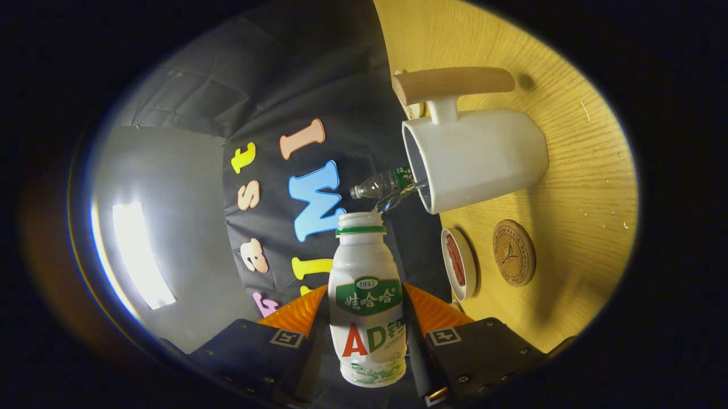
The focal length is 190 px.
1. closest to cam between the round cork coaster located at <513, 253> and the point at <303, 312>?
The point at <303, 312>.
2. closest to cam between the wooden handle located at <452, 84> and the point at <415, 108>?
The wooden handle located at <452, 84>.
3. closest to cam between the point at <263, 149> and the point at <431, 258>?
The point at <431, 258>.
